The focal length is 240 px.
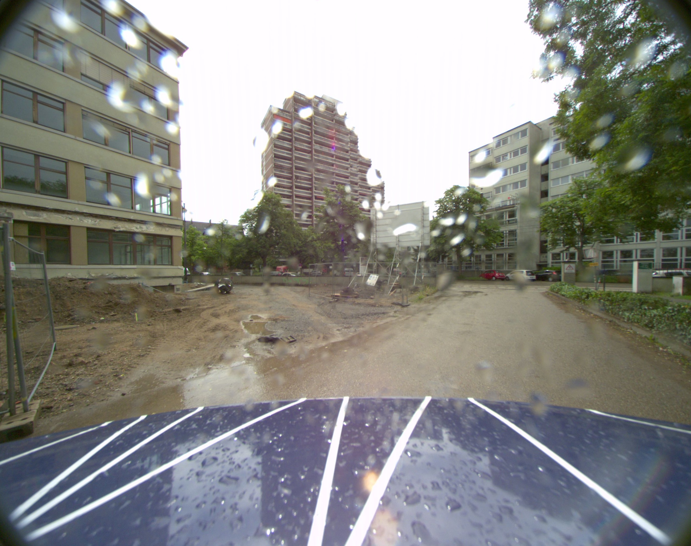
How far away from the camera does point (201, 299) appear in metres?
14.6

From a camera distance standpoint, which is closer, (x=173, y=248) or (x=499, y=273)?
(x=173, y=248)

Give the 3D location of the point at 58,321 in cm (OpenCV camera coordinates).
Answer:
(-915, 145, 769)

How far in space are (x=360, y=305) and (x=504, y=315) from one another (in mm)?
5588

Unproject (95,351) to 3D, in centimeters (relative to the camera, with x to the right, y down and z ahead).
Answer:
(-556, 167, 536)

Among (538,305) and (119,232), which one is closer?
(538,305)

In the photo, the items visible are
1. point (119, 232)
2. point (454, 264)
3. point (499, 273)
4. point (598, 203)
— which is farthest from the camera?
point (454, 264)

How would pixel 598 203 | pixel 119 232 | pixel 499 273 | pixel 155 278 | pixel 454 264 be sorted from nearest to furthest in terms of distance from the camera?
1. pixel 598 203
2. pixel 119 232
3. pixel 155 278
4. pixel 499 273
5. pixel 454 264

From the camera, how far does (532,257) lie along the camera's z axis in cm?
4039

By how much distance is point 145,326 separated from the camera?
24.6 ft

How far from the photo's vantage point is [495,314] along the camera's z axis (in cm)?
874

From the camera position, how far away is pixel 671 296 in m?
11.6

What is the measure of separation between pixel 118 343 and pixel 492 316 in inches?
425

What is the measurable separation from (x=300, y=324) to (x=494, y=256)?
43263 millimetres

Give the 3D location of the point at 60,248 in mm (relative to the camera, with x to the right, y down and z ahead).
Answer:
(-22189, -2132, 18769)

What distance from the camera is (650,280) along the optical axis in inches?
517

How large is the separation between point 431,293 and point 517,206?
34068 mm

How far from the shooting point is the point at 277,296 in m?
16.5

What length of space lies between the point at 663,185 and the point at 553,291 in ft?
35.9

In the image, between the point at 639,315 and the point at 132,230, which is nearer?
the point at 639,315

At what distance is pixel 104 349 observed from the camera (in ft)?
17.8

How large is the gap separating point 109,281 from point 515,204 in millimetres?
50173

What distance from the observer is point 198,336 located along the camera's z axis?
647 cm
